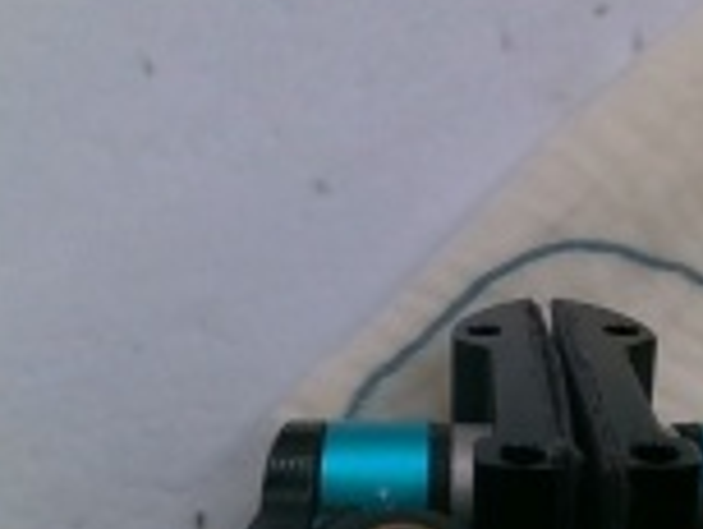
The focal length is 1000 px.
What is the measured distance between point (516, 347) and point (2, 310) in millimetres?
66

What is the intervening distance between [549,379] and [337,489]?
0.86 inches

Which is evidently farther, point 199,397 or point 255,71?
point 255,71

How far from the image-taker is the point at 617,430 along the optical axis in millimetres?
77

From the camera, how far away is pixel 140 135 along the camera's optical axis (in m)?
0.140

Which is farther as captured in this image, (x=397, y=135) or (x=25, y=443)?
(x=397, y=135)

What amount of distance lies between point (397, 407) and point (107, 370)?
38 millimetres

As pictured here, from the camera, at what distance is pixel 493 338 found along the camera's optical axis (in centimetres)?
9.4

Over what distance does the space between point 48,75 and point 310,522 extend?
0.089 m

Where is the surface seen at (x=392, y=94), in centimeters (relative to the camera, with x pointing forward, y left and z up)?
(14.5, -0.6, 2.4)

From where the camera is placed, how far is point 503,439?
77mm

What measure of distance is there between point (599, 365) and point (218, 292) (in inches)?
2.18

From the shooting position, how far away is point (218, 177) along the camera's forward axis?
0.447 feet

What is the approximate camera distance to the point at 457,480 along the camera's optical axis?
0.080m

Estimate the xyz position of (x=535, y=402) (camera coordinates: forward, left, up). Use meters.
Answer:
(0.083, -0.016, -0.012)

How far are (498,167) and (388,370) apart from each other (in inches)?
1.53

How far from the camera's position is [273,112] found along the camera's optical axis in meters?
0.143

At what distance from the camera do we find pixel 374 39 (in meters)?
0.151

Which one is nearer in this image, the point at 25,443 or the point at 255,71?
the point at 25,443

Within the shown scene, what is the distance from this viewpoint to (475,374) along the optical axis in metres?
0.094

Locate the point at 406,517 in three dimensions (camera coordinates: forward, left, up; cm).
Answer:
(7.2, -0.4, -1.9)
